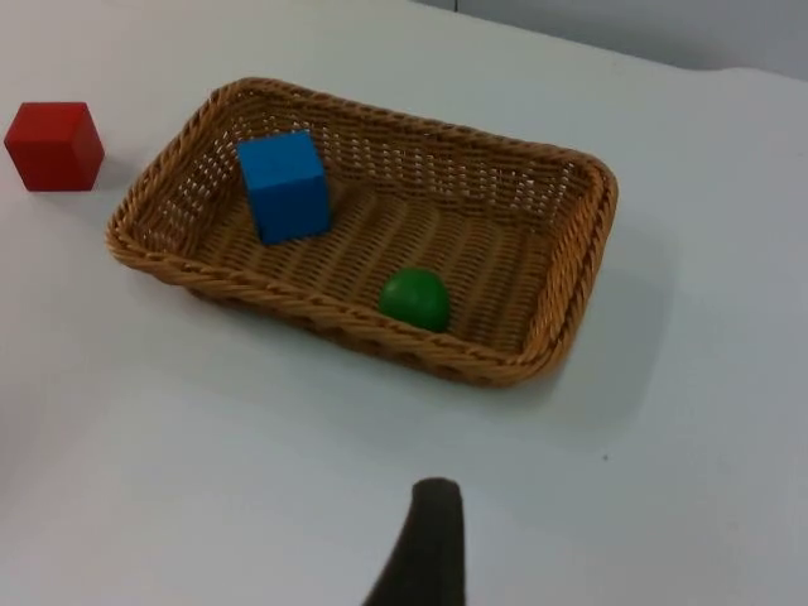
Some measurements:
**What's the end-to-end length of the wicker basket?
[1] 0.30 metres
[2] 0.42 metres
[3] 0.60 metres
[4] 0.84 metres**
[1]

